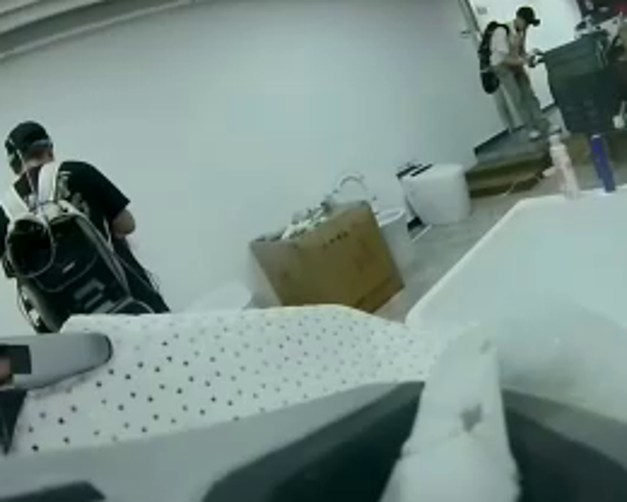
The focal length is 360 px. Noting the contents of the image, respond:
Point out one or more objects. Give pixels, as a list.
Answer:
- dotted sheet (208, 353)

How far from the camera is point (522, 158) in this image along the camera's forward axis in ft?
9.874

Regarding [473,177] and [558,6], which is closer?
[473,177]

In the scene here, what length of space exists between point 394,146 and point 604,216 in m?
2.716

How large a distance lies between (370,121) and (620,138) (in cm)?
219.6

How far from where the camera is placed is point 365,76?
317.9 cm

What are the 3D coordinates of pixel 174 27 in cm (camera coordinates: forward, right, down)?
(245.4, -109.7, -154.6)

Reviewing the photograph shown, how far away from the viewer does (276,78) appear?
2.816 m

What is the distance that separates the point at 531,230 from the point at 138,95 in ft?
8.357

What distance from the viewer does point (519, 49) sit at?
293.0 centimetres

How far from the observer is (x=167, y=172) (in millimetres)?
2511

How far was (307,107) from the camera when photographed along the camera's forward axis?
2941 millimetres

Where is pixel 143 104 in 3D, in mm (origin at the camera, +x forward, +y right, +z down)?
(2418, -1191, -934)

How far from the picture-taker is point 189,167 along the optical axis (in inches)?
101.28

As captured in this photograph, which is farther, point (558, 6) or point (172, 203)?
point (558, 6)

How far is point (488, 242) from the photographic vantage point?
980 mm

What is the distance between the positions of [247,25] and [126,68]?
3.203ft

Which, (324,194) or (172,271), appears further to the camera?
(324,194)
